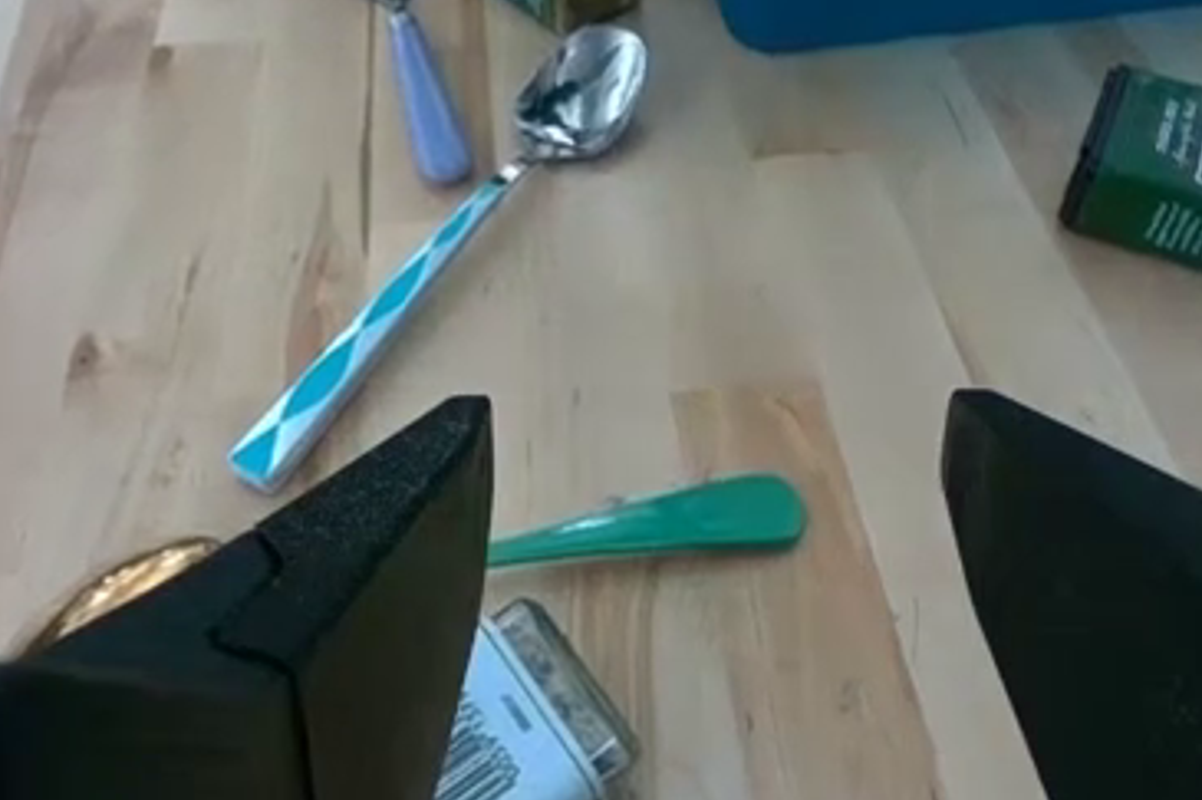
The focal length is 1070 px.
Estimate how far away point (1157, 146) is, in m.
0.330
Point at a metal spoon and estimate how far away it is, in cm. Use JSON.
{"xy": [574, 106], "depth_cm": 37.0}
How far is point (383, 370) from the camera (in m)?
0.314
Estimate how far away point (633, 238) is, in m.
0.348
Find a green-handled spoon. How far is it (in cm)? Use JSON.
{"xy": [736, 515], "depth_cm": 27.4}
